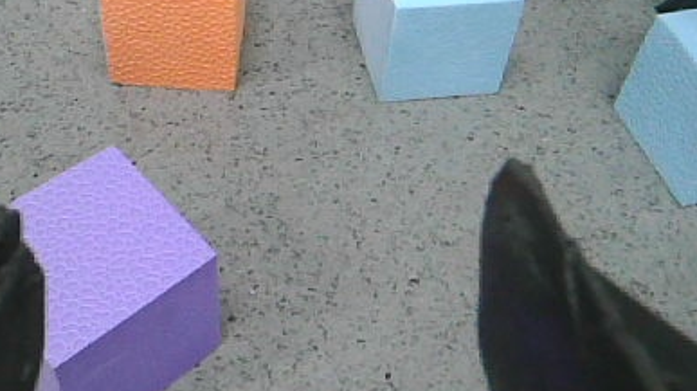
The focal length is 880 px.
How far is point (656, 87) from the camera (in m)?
0.382
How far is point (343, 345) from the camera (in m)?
0.325
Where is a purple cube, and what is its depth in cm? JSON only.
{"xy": [132, 272], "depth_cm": 27.4}
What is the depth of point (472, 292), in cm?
34.2
